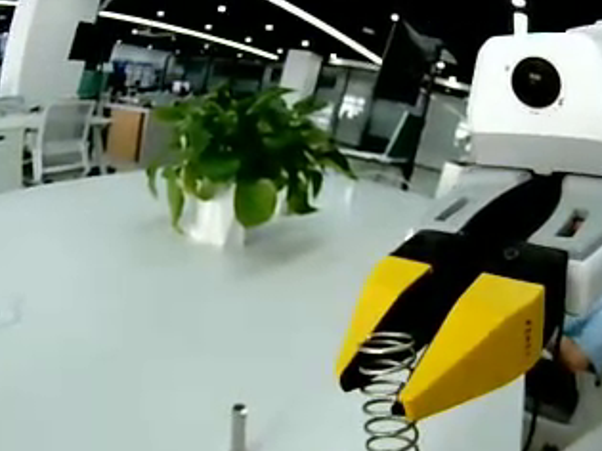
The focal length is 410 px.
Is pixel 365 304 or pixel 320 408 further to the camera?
pixel 320 408

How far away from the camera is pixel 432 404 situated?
0.287 feet

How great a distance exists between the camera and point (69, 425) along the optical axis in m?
0.28

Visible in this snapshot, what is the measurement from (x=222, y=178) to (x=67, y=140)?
8.881 ft

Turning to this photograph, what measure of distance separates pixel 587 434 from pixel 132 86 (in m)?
6.91

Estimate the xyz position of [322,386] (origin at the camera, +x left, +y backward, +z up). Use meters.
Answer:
(-0.018, -0.401, -0.167)

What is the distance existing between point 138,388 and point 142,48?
22.365 ft

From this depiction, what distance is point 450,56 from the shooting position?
5288 millimetres

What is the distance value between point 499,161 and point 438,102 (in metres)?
6.15

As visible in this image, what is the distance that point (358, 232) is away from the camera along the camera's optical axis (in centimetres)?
100.3

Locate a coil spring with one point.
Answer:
[390, 413]

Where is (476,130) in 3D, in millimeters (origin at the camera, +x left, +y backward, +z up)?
(-79, -173, 46)

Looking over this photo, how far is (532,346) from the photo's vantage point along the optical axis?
3.77 inches

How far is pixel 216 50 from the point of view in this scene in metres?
6.25

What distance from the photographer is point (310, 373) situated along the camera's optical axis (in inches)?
16.58

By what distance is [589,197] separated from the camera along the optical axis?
128mm

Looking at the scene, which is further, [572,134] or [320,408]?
[320,408]

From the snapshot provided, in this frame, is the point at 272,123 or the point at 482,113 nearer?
the point at 482,113
